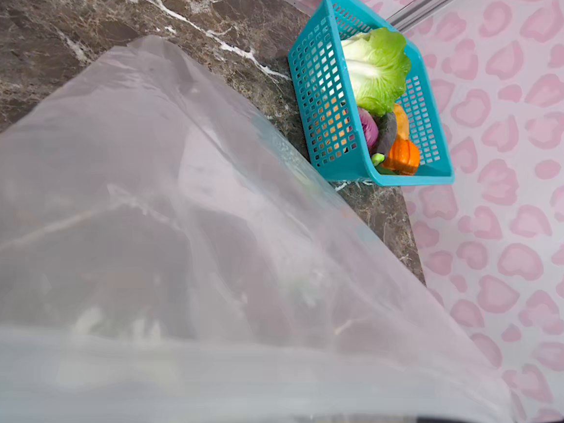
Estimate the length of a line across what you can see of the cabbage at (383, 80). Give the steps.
Physical size ≈ 12.2 cm
Edges: (370, 31), (391, 110)
Apparent size = √((391 − 370)² + (110 − 31)²) = 82 px
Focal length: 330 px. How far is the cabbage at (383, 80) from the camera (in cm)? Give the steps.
Distance from the camera = focal length × physical size / apparent size = 330 × 12.2 / 82 = 49.1 cm
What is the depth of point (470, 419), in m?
0.07
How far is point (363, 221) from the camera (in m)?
0.56
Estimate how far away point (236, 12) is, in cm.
44.1
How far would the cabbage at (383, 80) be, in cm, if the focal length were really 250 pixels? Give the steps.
Distance from the camera = focal length × physical size / apparent size = 250 × 12.2 / 82 = 37.2 cm
